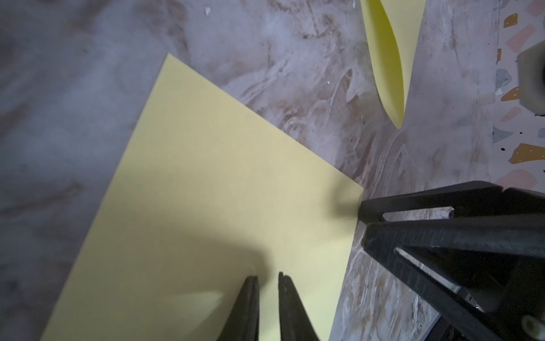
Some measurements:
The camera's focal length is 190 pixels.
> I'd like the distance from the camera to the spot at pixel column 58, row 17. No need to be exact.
That's 2 in.
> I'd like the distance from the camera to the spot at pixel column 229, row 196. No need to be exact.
That's 3 in.
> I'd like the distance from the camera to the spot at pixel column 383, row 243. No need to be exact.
That's 4 in.
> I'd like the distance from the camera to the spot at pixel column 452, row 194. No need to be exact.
That's 5 in.
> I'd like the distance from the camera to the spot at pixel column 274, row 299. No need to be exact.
That's 4 in.
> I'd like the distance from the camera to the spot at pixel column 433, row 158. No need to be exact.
That's 9 in.
